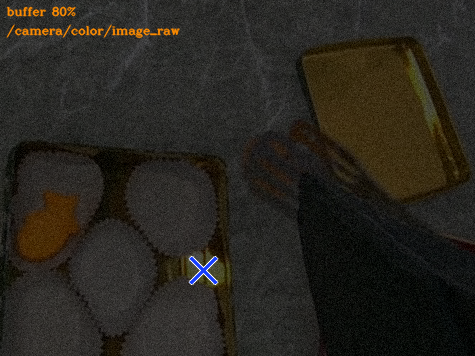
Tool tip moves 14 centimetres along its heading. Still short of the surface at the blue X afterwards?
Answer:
no
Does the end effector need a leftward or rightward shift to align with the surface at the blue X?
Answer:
right
